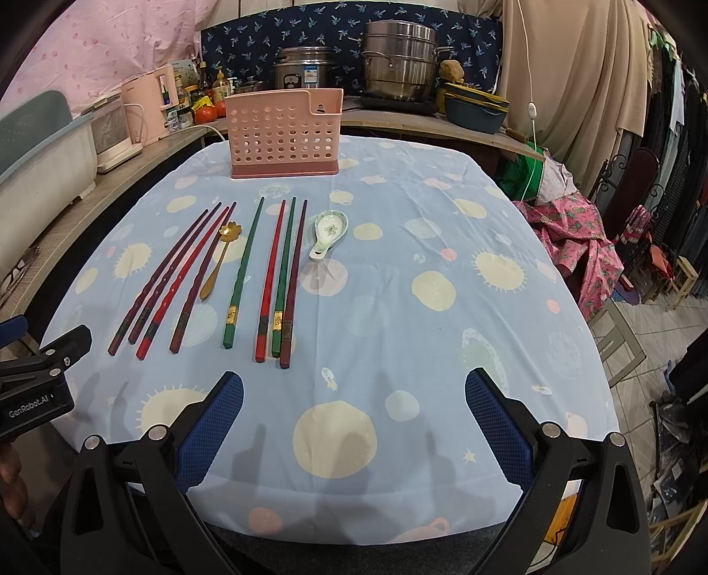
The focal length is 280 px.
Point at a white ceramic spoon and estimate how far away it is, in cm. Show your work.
Location: (330, 232)
Edges: (313, 234), (342, 238)
Apparent span = √((342 − 313)² + (238 − 234)²) = 29 px
Real span ≈ 3.2 cm
Distance = focal length × real span ÷ apparent span = 280 × 3.2 ÷ 29 = 30.9 cm
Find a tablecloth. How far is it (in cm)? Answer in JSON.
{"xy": [443, 310], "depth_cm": 23.7}
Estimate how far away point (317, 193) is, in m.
0.365
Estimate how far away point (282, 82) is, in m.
0.776
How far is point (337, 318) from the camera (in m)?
0.226
